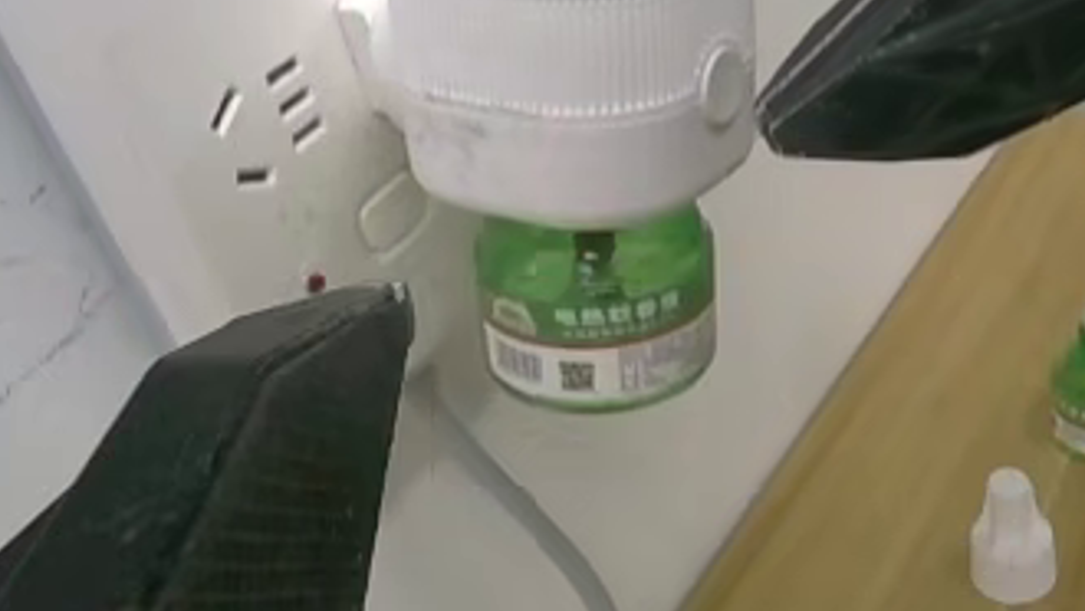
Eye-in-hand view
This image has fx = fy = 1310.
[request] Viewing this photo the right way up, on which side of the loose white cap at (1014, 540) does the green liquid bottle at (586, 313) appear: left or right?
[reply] left
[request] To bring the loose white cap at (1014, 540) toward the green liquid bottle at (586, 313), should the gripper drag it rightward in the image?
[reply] no
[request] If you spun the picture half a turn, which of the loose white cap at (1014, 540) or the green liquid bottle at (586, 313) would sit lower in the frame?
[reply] the green liquid bottle
